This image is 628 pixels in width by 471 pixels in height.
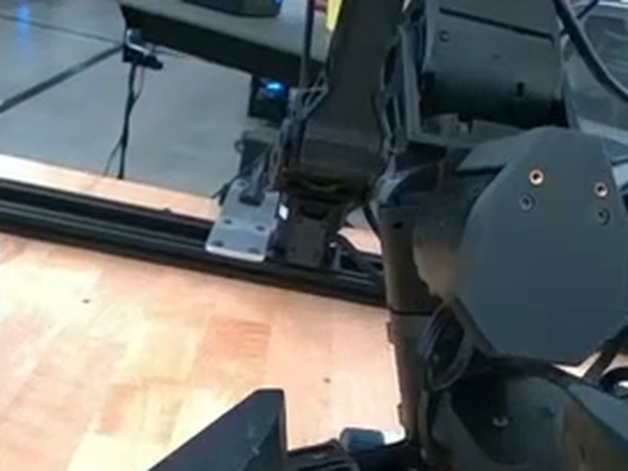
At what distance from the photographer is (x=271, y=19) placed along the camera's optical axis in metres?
1.113

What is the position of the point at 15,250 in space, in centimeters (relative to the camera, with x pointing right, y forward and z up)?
(-23.9, 61.1, -1.3)

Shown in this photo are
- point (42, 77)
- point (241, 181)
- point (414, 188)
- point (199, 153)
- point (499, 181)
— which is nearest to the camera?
point (499, 181)

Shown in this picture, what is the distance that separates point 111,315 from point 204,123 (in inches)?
133.71

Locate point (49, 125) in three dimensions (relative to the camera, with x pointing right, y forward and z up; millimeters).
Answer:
(-1151, 3356, 474)

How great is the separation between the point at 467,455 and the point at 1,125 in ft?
10.788

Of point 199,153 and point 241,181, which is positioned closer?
point 241,181

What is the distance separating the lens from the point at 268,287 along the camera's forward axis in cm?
64.0

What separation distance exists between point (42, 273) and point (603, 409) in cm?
55.0

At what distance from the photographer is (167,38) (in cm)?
108.2

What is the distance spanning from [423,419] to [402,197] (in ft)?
0.317

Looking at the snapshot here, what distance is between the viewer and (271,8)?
111.0 centimetres

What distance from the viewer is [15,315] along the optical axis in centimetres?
52.1

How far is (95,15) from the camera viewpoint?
542.7 cm

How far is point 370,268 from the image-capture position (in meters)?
0.664

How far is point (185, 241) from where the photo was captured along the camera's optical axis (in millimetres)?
655

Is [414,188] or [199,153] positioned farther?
[199,153]

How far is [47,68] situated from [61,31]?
94.2 centimetres

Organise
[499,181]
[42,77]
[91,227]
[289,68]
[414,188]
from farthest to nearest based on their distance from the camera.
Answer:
[42,77] → [289,68] → [91,227] → [414,188] → [499,181]

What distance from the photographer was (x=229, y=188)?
2.559 feet

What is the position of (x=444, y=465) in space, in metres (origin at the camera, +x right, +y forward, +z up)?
(0.058, 0.321, -0.101)

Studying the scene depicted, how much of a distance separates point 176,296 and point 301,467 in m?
0.288

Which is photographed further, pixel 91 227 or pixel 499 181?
pixel 91 227
